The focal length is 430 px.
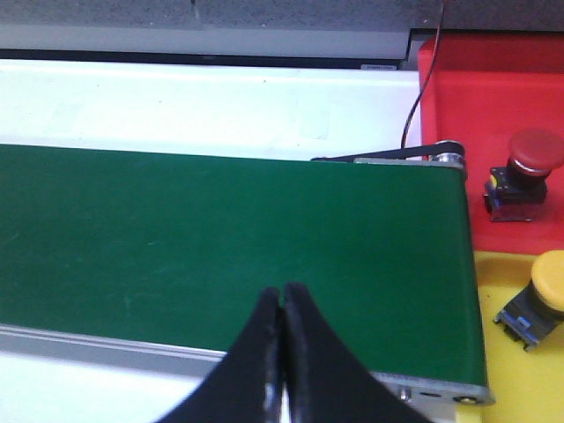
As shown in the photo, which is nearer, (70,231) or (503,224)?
(70,231)

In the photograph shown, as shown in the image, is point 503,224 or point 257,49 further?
point 257,49

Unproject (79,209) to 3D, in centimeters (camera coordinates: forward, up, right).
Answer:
(32.2, -0.6, -14.7)

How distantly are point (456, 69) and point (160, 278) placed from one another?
14.70 inches

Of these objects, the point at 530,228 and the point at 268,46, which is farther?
the point at 268,46

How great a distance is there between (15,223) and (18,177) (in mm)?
45

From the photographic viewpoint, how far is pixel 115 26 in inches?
19.35

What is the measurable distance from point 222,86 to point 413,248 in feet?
1.01

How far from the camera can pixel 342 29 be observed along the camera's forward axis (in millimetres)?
445

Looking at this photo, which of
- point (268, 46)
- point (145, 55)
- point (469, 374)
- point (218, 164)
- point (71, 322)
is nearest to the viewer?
point (469, 374)

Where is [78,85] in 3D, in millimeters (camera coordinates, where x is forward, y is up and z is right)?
(519, 138, -238)

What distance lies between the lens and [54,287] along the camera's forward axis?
0.940ft

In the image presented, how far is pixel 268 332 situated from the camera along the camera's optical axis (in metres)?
0.09

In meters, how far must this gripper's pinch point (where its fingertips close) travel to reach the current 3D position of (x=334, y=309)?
0.15

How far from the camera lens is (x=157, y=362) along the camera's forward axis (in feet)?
1.06

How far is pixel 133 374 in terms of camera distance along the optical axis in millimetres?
318

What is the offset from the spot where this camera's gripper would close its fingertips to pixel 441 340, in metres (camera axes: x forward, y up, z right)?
(0.128, -0.046, 0.087)

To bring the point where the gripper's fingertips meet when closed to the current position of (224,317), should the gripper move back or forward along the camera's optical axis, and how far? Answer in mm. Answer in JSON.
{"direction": "forward", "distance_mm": 148}

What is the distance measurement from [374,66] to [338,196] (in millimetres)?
245

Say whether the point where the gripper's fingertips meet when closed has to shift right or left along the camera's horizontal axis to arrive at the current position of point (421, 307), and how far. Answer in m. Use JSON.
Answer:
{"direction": "right", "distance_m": 0.081}

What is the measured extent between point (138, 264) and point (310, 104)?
0.853 feet

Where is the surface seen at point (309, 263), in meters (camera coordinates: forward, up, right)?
(0.279, -0.040, 0.020)

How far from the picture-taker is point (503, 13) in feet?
1.32

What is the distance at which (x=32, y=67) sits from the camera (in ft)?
1.79

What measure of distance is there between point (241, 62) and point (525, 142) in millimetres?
327

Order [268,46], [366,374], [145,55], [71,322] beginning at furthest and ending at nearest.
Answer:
[145,55], [268,46], [71,322], [366,374]

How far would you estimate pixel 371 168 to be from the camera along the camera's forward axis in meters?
0.32
